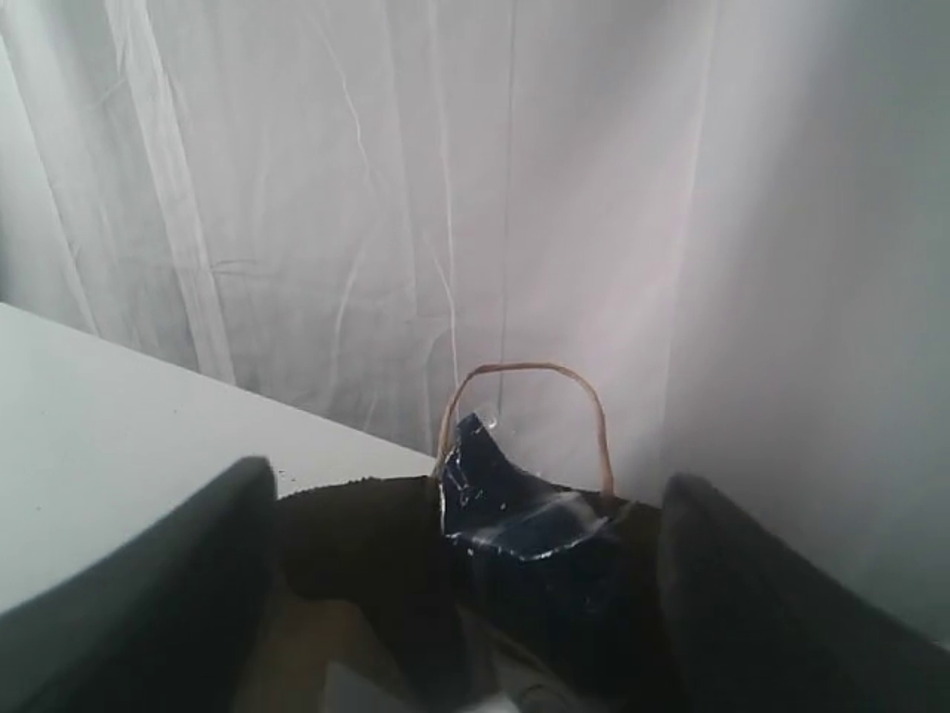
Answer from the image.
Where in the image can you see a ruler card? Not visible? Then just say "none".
none

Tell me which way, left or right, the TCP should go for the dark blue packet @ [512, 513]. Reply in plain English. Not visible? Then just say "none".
For the dark blue packet @ [512, 513], it's right.

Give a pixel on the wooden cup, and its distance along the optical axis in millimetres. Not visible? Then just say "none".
none

